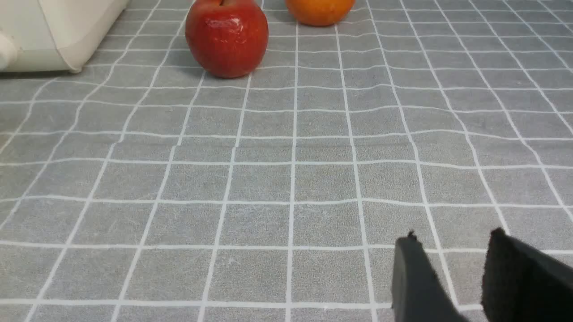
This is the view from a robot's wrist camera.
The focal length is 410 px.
Question: Camera distance of the spot at (427, 166)? Roughly is fine.
Answer: 32 cm

Question: What depth does the camera see the spot at (28, 269) at? Roughly is fine.
Answer: 25 cm

Question: I want to know how far the spot at (550, 241) is from the camera. Roughly is fine.
Answer: 27 cm

Question: Which is nearest the camera out of the spot at (348, 264) and the spot at (481, 54)?
Answer: the spot at (348, 264)

